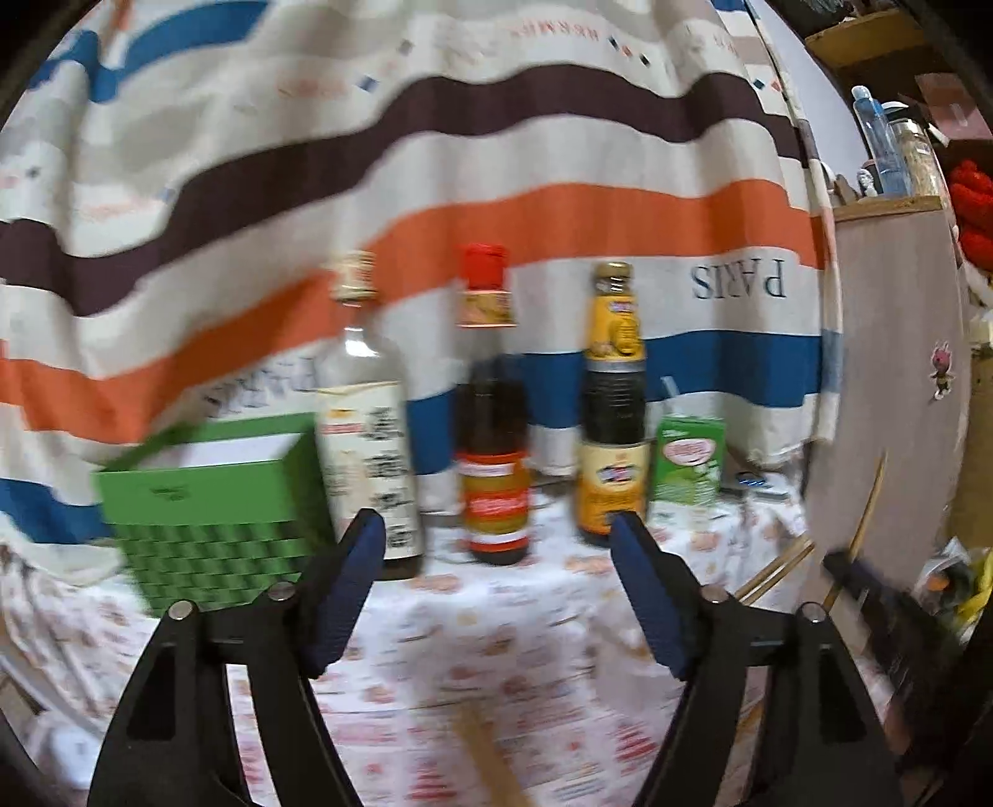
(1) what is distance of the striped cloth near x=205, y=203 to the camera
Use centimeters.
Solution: 18.4 centimeters.
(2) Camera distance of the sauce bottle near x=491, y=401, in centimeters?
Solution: 28.0 centimeters.
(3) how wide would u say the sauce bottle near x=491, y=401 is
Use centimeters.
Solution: 5.4 centimeters.
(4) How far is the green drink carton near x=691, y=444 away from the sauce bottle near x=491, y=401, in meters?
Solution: 0.189 meters.
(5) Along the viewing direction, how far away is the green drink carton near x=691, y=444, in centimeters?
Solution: 31.5 centimeters.
